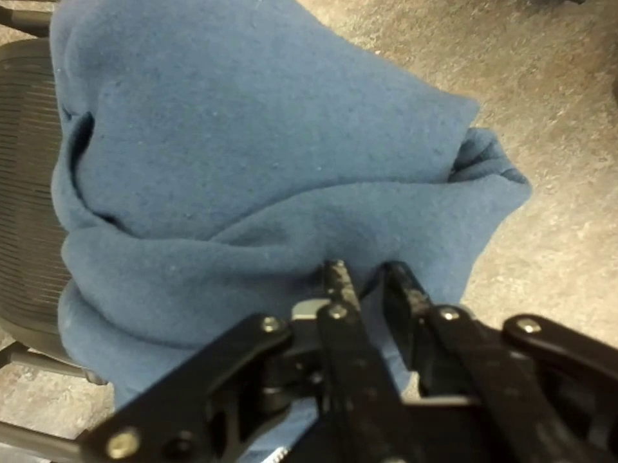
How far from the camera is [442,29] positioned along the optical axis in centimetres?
100.4

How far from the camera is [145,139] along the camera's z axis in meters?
0.178

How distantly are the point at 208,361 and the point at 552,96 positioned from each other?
3.512 ft

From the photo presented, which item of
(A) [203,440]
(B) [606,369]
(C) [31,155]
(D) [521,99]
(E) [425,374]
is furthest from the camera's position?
(D) [521,99]

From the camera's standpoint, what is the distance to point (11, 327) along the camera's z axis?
0.793 meters

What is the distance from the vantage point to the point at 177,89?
175 millimetres

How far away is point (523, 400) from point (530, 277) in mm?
1055

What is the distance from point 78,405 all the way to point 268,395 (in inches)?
59.84

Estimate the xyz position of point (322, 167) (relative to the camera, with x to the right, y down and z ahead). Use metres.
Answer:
(0.005, -0.023, 0.174)

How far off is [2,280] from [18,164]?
0.210 metres

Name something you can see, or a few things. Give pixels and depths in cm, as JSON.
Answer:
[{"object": "hoodie", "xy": [261, 121], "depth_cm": 17.4}]

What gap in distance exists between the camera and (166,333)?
6.75 inches

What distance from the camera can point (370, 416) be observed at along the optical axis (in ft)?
0.272

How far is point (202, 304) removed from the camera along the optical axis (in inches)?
6.69

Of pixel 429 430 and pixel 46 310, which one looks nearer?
pixel 429 430

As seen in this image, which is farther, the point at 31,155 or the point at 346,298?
the point at 31,155

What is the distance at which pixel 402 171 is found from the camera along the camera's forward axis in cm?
17.6

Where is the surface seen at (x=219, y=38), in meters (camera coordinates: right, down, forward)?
(-0.033, -0.072, 0.174)
